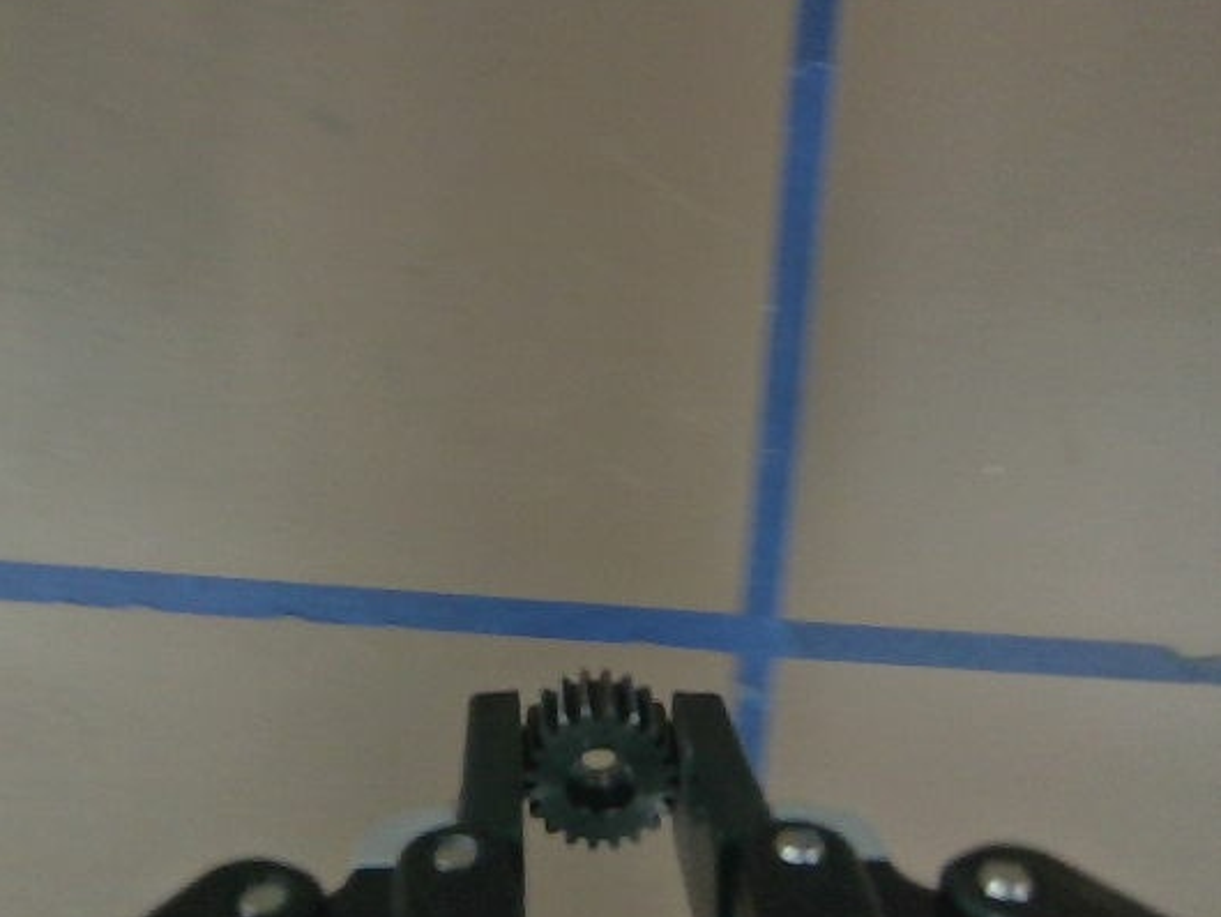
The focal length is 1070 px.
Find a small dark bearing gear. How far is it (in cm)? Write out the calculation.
Pixel: (600, 743)
Endpoints: (601, 676), (601, 842)
Size in the image = 842 - 676 = 166 px
True size ≈ 2.1 cm
Depth = focal length × true size / size in the image = 1070 × 2.1 / 166 = 13.5 cm
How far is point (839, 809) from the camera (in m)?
0.281
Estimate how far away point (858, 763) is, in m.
0.283
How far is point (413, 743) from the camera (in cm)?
27.8
